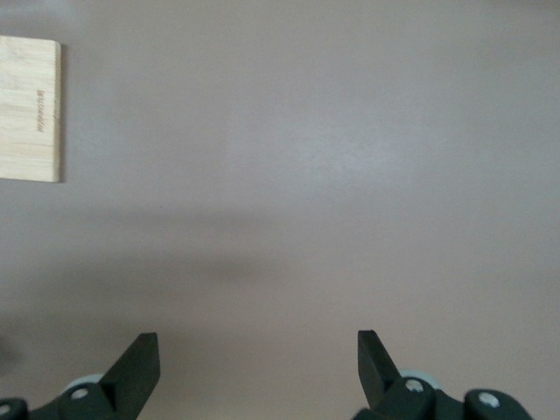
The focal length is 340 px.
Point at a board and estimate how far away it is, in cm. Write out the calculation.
Location: (30, 61)
Opposite edges: (30, 38), (30, 179)
Apparent size = 179 - 38 = 141 px
Actual size ≈ 23.7 cm
Depth = focal length · actual size / apparent size = 340 · 23.7 / 141 = 57.1 cm
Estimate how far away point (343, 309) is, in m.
0.62
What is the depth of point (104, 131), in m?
0.59
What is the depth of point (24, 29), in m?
0.58
